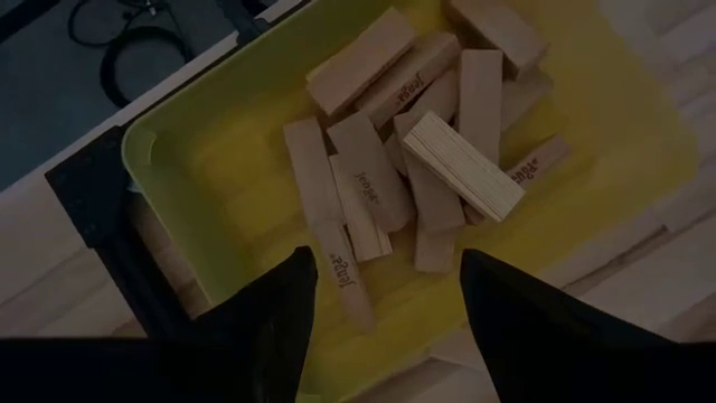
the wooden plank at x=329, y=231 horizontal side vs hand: left
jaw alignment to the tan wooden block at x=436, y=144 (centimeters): right 3.3 / up 1.7
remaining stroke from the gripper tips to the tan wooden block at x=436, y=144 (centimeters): 10.9
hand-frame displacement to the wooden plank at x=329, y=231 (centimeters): left 2.9 / down 3.5 / forward 10.5
